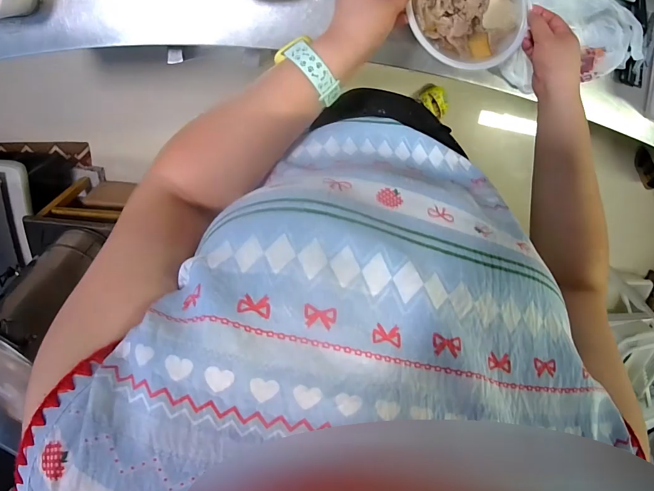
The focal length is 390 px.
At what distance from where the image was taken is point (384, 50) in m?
0.47

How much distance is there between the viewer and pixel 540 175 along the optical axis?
14.87 inches

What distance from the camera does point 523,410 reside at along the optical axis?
0.611ft

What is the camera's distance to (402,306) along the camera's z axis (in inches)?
8.26

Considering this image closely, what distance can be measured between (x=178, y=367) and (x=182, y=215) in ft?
0.50

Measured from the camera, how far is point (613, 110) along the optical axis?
517 mm

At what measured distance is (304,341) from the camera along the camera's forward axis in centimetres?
19.2

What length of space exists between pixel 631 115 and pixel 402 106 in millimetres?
469

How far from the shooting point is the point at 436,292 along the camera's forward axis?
21.2 centimetres

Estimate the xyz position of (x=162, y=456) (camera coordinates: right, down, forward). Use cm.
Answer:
(-7.6, 9.7, 14.6)

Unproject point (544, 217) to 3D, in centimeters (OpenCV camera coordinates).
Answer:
(23.3, -2.8, 36.6)

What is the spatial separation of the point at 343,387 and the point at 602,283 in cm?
31.8

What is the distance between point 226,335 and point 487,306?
0.490ft

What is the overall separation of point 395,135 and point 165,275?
266 mm

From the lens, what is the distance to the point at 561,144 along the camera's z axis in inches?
13.43

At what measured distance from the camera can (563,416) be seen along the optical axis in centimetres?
18.1

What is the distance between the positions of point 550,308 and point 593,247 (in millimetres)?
176

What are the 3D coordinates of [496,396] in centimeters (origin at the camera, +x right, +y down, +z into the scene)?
(9.3, 8.4, 18.7)
